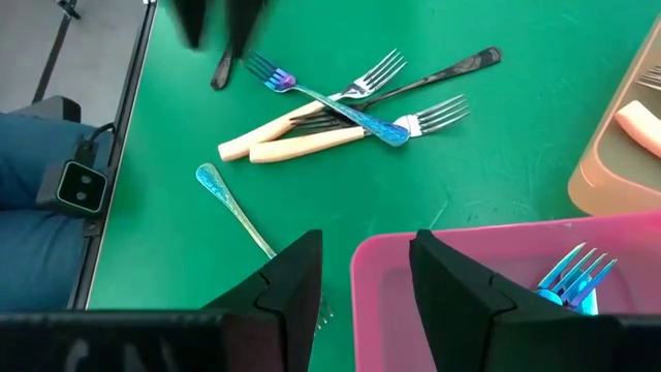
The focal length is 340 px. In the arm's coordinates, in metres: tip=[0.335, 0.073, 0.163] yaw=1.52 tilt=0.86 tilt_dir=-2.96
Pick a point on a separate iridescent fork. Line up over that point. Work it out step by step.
Separate iridescent fork: pixel (232, 211)
Spot straight below the gripper: (405, 308)
Gap right in the picture ≈ -0.151 m
Gap up in the picture ≈ 0.090 m
Picture right, in the arm's axes = (cos(yaw), sin(yaw)) = (cos(1.52), sin(1.52)) = (0.051, 0.999)
Picture up, in the arm's axes = (-sin(yaw), cos(yaw)) = (-0.999, 0.051)
Move = gap right × picture right + gap up × picture up = -0.151 × (0.051, 0.999) + 0.090 × (-0.999, 0.051) = (-0.098, -0.146) m
New position = tip + move = (0.335, 0.073) + (-0.098, -0.146) = (0.237, -0.073) m
Length of the move = √((-0.098)² + (-0.146)²) = 0.176 m
Lined up to begin with (within 0.02 m)? 0.176 ≥ 0.02, so no
